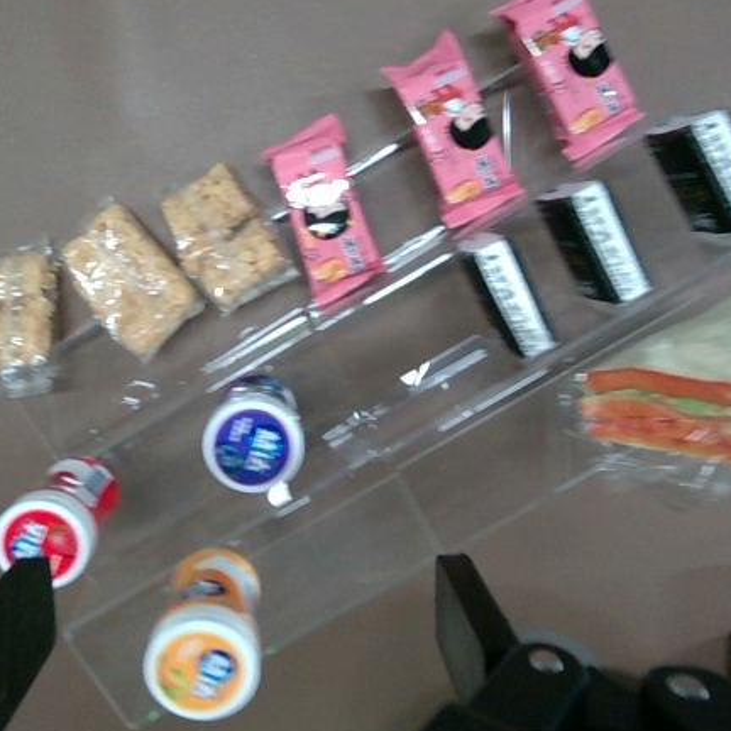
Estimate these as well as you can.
Find the orange-lidded canister. Give the pixel, then the depth in cm. Don't guess: give "none" if it isn't shown.
Answer: 198,657, 31.6 cm
